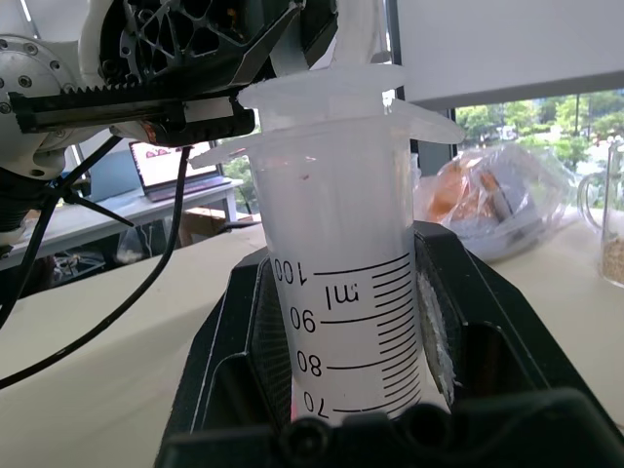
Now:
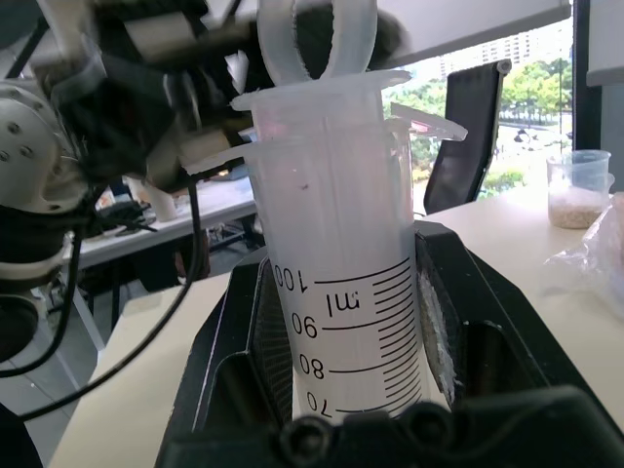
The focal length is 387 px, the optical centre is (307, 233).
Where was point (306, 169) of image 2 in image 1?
moved
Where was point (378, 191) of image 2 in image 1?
moved
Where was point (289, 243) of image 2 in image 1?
moved
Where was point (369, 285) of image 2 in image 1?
moved
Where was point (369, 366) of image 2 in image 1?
moved
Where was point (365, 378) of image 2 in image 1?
moved
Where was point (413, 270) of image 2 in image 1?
on the gripper
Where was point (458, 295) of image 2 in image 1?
on the gripper
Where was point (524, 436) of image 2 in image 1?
on the gripper
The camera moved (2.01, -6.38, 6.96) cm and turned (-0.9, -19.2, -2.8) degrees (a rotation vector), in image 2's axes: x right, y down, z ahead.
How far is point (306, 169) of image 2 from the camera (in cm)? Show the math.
Same point in image 1: it moved, so can't triangulate
Estimated depth: about 7.0 cm
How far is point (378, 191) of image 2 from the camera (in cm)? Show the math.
Same point in image 1: it moved, so can't triangulate
Estimated depth: about 7.2 cm
